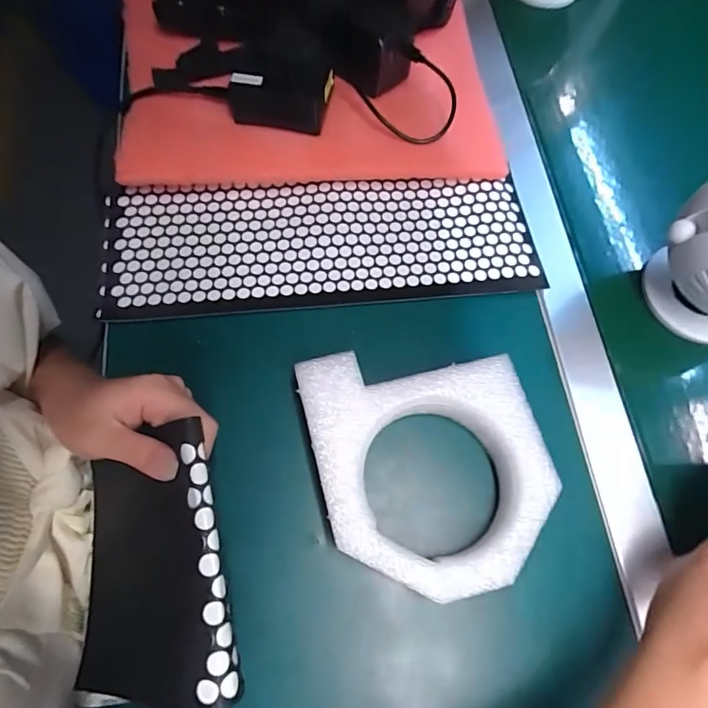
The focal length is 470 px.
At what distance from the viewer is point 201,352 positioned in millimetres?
361

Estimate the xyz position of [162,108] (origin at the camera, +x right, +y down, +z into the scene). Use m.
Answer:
(-0.171, -0.219, 0.418)

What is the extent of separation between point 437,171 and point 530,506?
284 mm

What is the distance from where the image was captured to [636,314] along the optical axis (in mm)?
450

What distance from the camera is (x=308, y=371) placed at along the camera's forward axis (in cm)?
31.7

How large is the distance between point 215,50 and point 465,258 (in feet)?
0.969

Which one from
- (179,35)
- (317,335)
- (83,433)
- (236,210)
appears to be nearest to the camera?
(83,433)

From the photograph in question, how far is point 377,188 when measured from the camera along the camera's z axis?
41.0 centimetres

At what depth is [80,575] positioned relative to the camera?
291mm

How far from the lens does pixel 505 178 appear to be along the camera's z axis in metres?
0.414

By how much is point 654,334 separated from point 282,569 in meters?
0.402

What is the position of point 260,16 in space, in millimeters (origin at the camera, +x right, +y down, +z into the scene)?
(-86, -309, 430)

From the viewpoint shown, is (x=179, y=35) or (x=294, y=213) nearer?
(x=294, y=213)

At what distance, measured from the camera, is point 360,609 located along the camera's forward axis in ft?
0.979

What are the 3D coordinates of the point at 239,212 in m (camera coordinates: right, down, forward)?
(-0.098, -0.121, 0.401)

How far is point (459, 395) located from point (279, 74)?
0.311m

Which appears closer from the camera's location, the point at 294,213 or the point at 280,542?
the point at 280,542

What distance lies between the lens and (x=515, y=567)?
0.280m

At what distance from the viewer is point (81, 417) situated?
0.812ft

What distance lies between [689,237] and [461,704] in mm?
347

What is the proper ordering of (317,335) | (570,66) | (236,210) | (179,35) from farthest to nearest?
(570,66)
(179,35)
(236,210)
(317,335)

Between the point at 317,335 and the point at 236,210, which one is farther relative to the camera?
the point at 236,210

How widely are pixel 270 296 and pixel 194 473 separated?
175 mm
